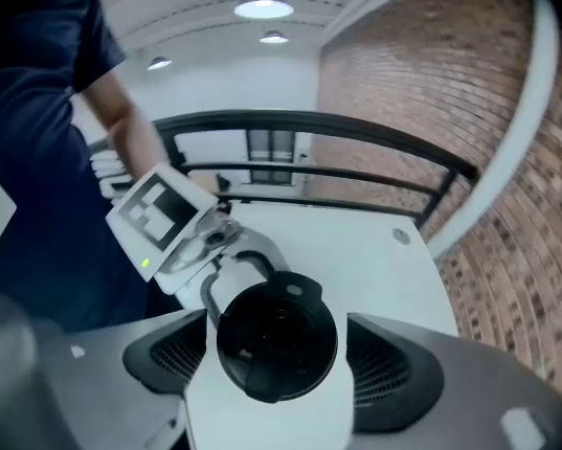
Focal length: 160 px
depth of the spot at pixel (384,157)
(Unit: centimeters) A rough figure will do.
It's roughly 137 centimeters from the lens.
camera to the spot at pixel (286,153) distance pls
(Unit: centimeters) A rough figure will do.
Somewhere near 449 centimeters.
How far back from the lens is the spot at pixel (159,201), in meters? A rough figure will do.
That's 0.11 meters.
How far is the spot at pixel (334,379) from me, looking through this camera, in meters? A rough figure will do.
Close to 0.19 meters.
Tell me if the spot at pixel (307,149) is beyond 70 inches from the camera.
Yes
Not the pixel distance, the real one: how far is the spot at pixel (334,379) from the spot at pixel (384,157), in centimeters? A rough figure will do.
Just about 179 centimeters.
